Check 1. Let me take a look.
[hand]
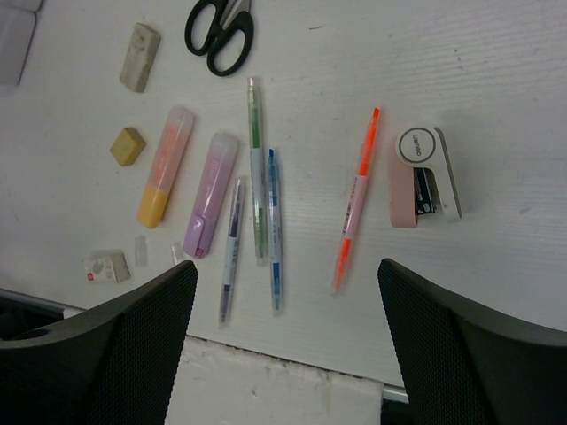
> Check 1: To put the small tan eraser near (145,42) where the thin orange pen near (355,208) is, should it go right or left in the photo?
right
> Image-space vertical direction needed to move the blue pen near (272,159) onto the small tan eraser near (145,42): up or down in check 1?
up
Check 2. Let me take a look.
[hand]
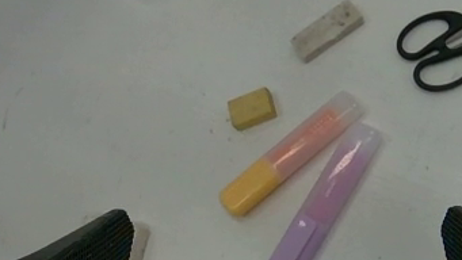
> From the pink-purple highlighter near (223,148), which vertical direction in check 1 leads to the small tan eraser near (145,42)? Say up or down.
up
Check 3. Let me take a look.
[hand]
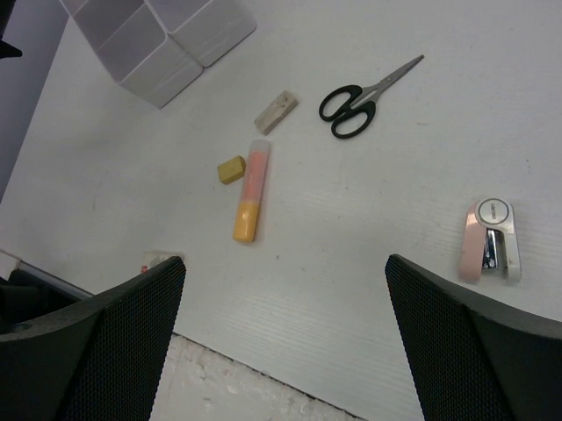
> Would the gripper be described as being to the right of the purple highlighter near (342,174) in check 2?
No.
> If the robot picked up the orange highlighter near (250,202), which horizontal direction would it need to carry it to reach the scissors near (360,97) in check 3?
right
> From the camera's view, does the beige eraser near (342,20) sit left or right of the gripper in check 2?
right
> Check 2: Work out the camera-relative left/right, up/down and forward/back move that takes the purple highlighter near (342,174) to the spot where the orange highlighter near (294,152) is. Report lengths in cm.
left: 3 / up: 1 / forward: 1
